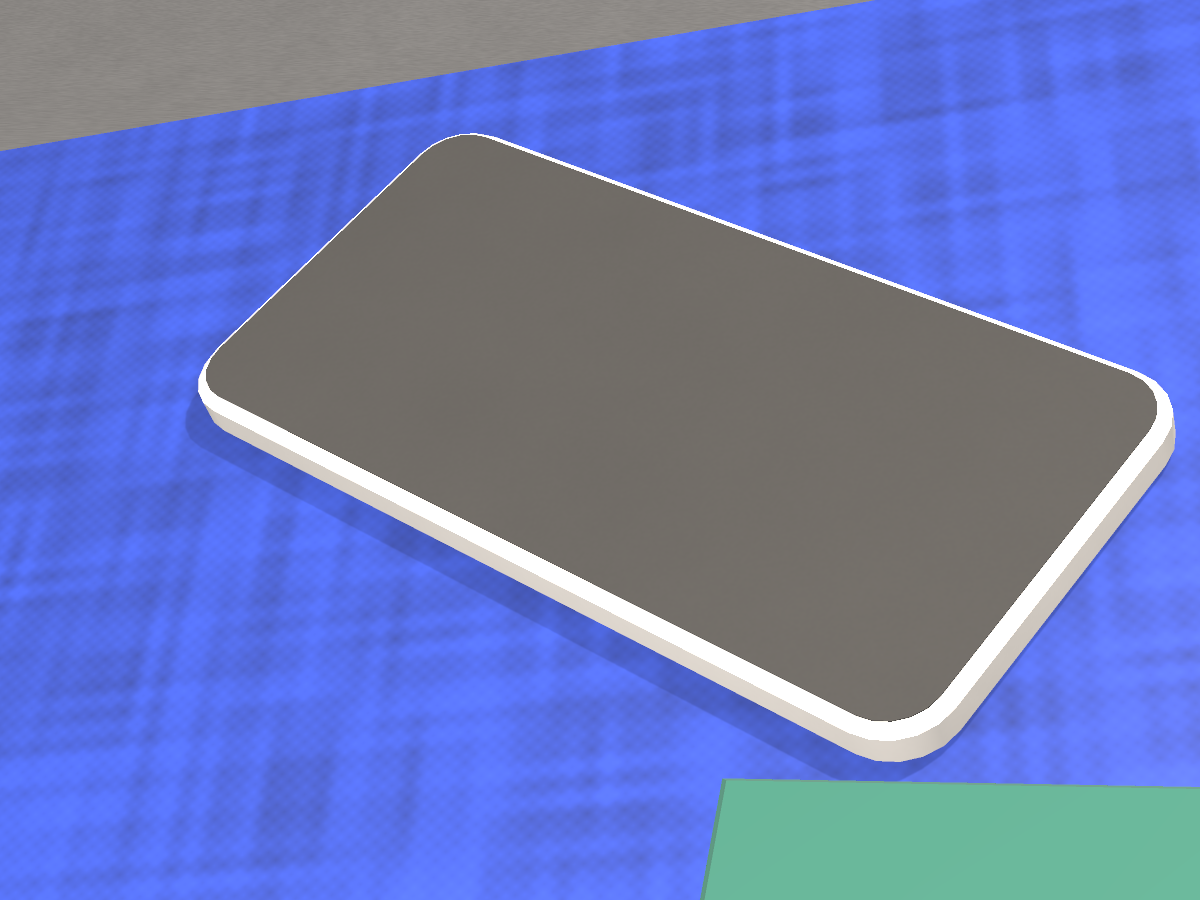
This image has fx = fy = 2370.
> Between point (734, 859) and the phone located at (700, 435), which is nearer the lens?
Point (734, 859).
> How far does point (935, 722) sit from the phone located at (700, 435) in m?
0.066 m.
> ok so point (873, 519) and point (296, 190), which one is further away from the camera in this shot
Point (296, 190).
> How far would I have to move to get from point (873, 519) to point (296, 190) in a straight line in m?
0.150 m.
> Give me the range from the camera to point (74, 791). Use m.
0.355 m.
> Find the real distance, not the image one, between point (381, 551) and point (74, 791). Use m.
0.059 m.
